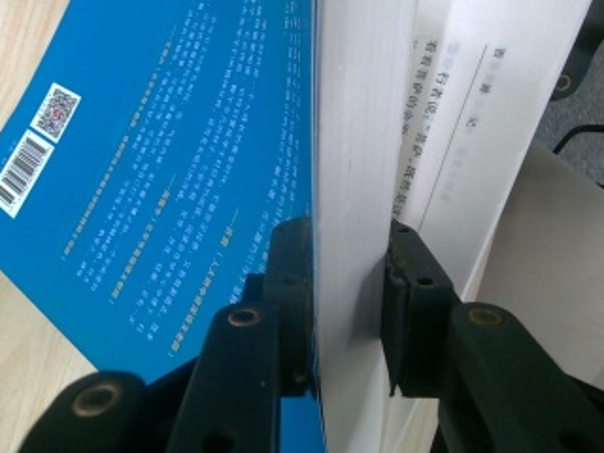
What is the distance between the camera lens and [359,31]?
0.068 m

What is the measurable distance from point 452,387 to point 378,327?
24mm

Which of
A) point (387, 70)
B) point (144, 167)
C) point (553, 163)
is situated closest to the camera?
point (387, 70)

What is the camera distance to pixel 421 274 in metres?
0.082

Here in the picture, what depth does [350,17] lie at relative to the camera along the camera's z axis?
67 millimetres

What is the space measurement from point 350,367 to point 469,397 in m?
0.031

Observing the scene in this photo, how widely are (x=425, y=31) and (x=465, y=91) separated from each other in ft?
0.081

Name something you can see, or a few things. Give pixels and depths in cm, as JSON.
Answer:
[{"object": "blue cover", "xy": [163, 170], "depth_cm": 19.9}]

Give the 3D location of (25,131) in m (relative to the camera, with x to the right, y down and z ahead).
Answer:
(-0.157, -0.054, 0.229)

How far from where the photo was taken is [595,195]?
1.078ft

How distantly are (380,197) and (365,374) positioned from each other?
44 millimetres

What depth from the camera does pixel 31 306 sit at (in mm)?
234

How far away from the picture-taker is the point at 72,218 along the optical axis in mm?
212

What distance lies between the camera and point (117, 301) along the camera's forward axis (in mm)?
198

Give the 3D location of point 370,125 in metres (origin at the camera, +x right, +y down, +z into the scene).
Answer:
(0.013, -0.019, 0.075)

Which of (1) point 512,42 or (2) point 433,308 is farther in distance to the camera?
(1) point 512,42

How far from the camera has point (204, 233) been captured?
0.189 m

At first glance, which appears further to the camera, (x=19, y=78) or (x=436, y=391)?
(x=19, y=78)
